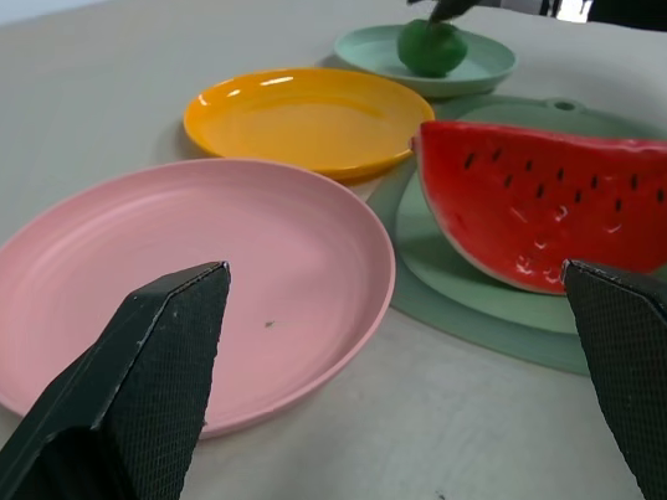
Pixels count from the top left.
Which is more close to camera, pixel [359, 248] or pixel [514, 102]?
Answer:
It's pixel [359, 248].
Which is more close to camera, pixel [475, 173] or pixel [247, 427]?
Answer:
It's pixel [247, 427].
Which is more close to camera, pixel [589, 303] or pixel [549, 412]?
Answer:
It's pixel [589, 303].
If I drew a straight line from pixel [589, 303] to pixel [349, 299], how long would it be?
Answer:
I get 6.2 inches.
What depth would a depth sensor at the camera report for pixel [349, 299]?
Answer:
Depth: 9.4 inches.
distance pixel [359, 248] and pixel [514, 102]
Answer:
About 10.9 inches.
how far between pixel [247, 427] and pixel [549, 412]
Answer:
My estimate is 4.8 inches.
